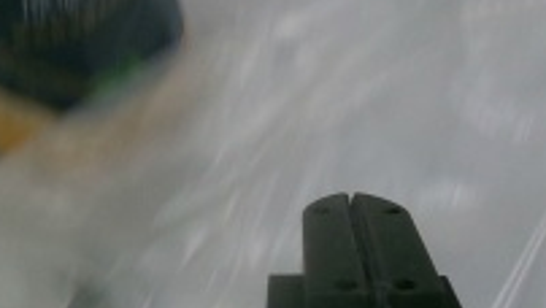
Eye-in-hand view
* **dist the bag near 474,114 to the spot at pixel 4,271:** 0.132 m.
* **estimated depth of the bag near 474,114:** 0.167 m.
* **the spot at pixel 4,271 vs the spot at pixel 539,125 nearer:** The spot at pixel 4,271.
